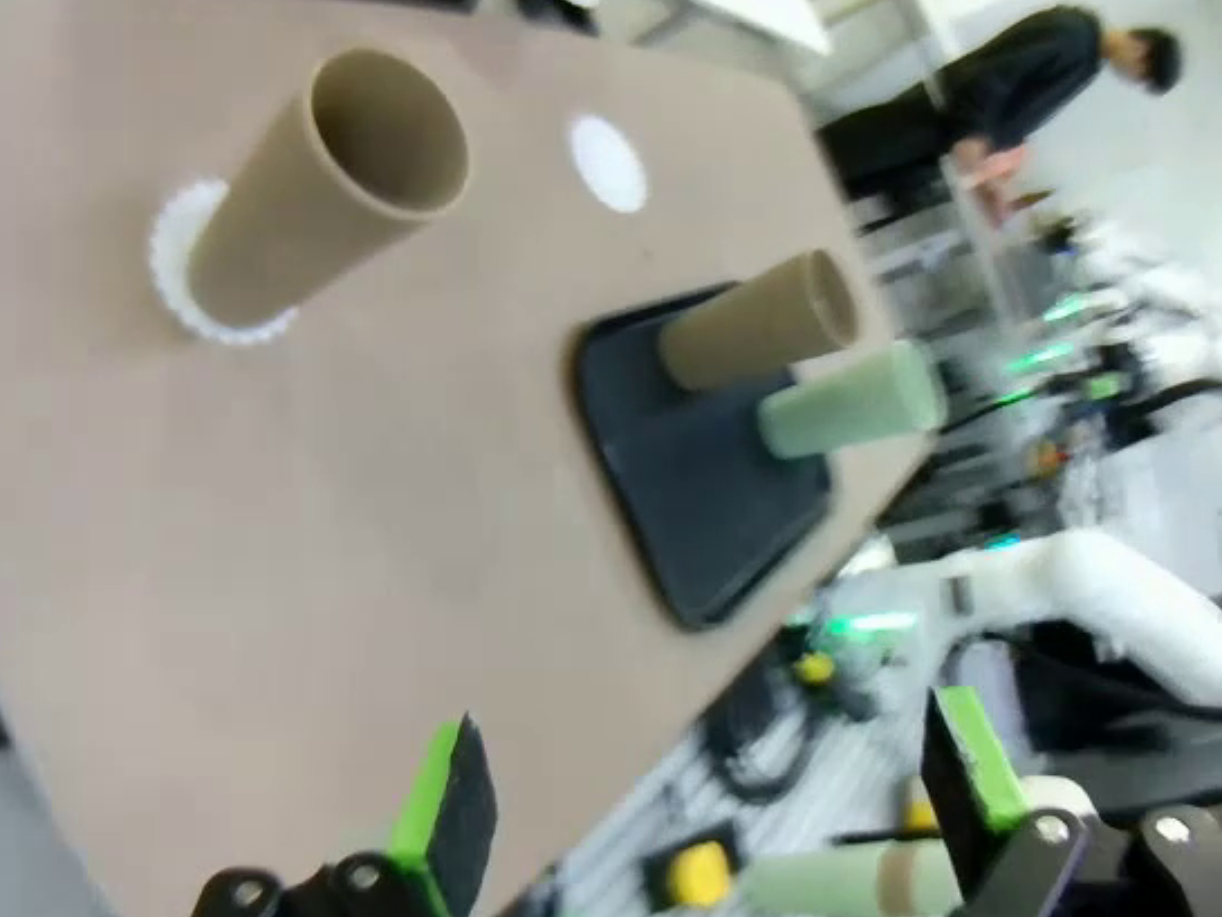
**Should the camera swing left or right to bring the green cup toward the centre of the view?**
right

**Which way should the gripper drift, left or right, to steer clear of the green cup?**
left

